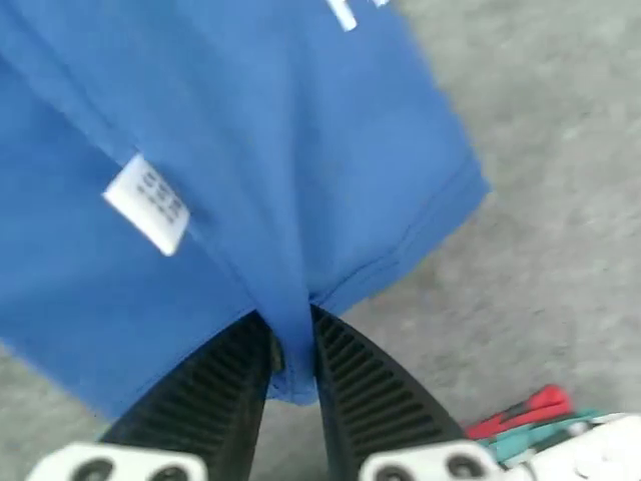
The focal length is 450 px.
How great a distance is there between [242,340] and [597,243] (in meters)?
0.176

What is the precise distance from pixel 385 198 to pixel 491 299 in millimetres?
80

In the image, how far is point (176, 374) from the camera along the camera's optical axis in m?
0.097

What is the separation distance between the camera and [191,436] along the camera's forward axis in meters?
0.082

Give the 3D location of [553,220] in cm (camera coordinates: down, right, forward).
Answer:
(-0.9, 9.8, 20.0)

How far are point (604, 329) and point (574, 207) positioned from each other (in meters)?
0.071

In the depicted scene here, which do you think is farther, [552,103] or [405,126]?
[552,103]

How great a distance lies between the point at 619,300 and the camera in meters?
0.223

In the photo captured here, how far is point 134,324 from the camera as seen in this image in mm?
160

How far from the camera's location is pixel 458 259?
0.194 metres

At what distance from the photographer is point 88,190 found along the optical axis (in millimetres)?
143

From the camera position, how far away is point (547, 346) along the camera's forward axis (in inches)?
8.69

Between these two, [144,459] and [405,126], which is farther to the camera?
[405,126]

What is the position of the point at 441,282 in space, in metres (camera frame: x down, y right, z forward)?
(0.018, 0.048, 0.196)

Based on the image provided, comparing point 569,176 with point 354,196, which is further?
point 569,176

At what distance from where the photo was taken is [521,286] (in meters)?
0.206

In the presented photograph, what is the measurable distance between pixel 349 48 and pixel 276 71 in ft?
0.085

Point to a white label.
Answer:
(149,202)

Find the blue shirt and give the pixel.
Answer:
(200,151)
